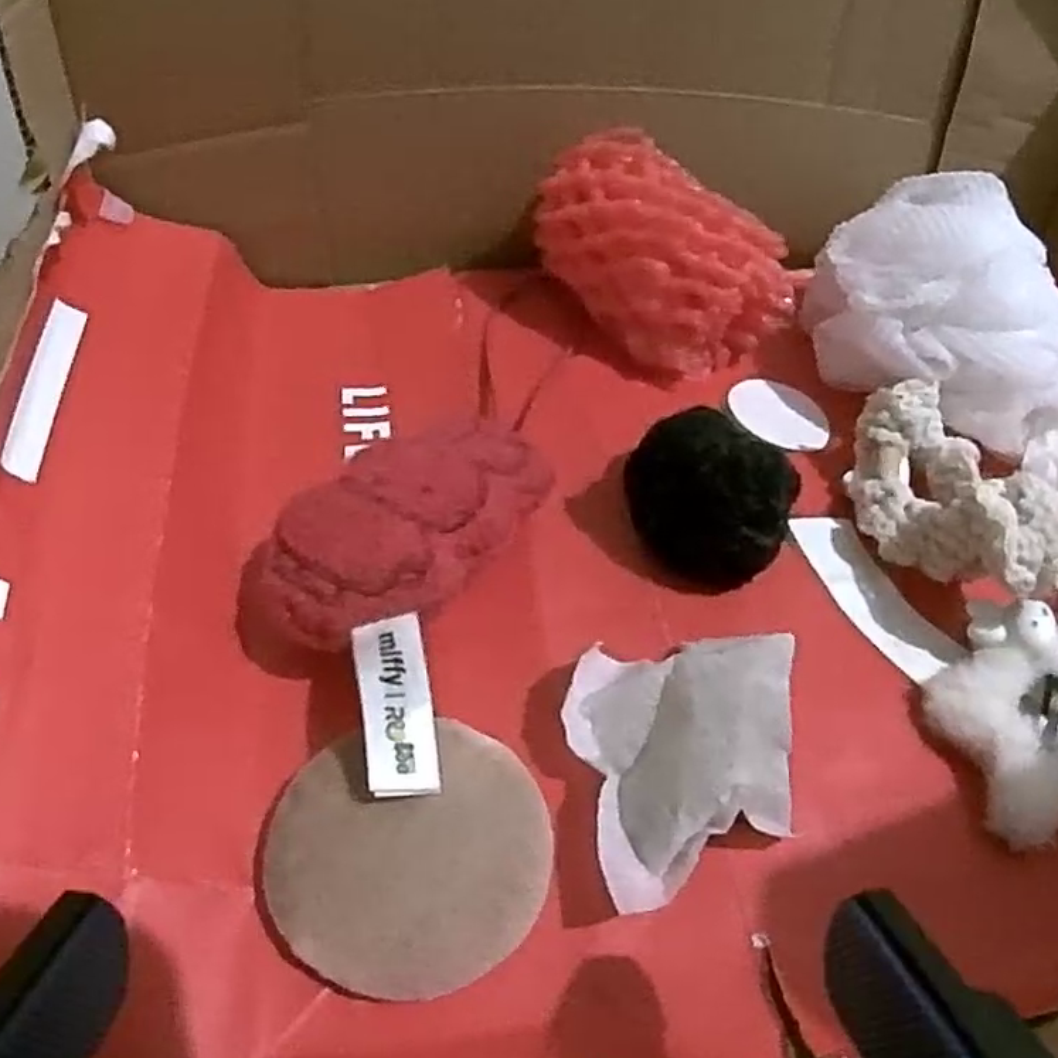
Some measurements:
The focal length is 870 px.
The breadth of the black scrunchie located at column 710, row 500 is about 1.6 inches.
The camera is separated from the crumpled white pouch located at column 693, row 762 by 6.2 inches.
Between the cardboard box located at column 615, row 26 and the flat brown disc located at column 410, row 868, the nearer to the camera turns out to be the flat brown disc.
